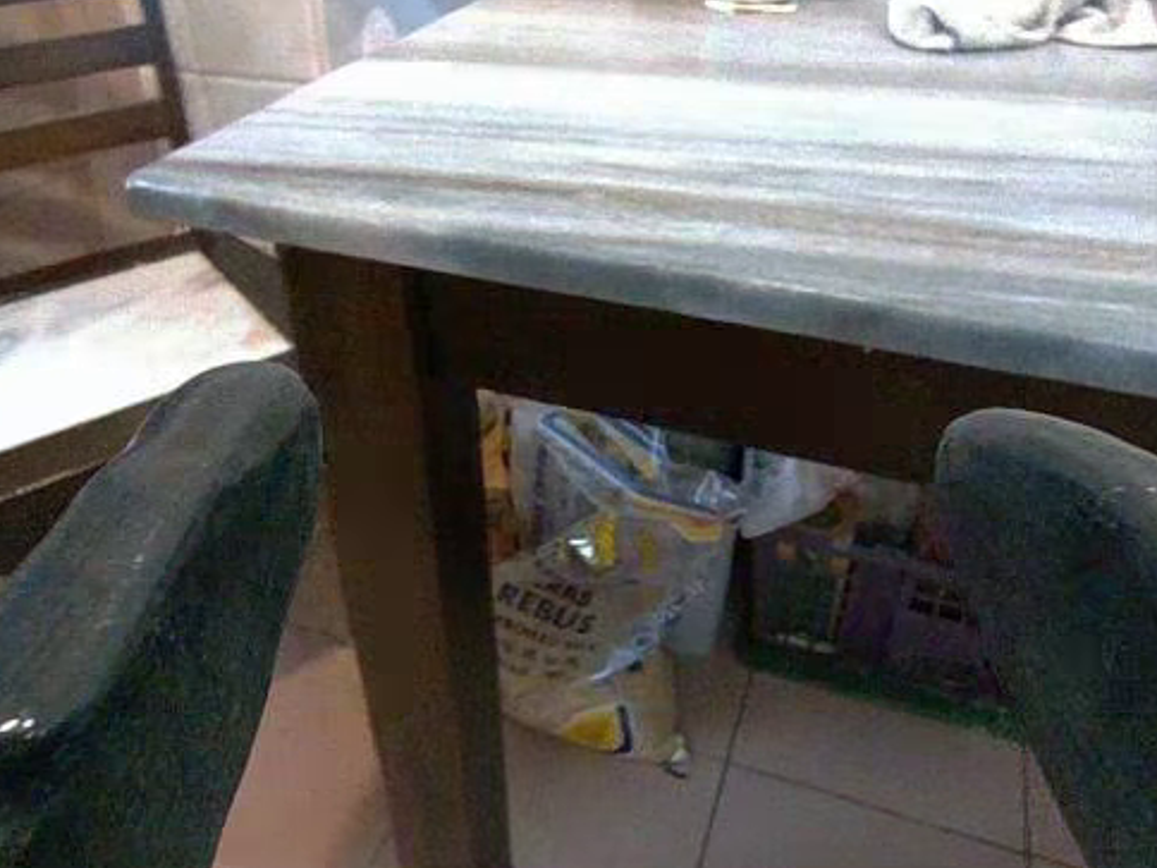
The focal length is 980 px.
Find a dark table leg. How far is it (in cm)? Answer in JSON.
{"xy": [405, 469], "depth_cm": 47.0}
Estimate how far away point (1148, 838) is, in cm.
6.9
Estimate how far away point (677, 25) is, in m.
0.59
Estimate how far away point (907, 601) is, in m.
0.96
